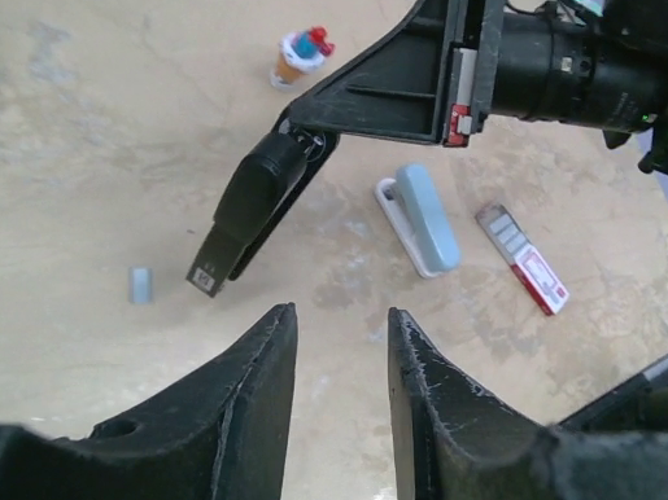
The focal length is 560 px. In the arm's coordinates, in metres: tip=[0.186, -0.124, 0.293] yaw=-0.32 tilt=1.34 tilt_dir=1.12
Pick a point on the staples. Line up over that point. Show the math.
Staples: at (140, 284)
Going straight down, the gripper lands at: (153, 426)
Error right in the picture ≈ -0.026 m
Error up in the picture ≈ 0.097 m
Picture right, in the arm's axes = (cos(yaw), sin(yaw)) = (cos(-0.32), sin(-0.32)) = (0.949, -0.315)
Picture up, in the arm's axes = (-sin(yaw), cos(yaw)) = (0.315, 0.949)
Move = error right × picture right + error up × picture up = -0.026 × (0.949, -0.315) + 0.097 × (0.315, 0.949) = (0.006, 0.100) m
Target = tip + move = (0.186, -0.124) + (0.006, 0.100) = (0.192, -0.024) m
Distance to move = √(0.006² + 0.100²) = 0.100 m
Lined up to begin with (within 0.02 m)? 0.100 ≥ 0.02, so no
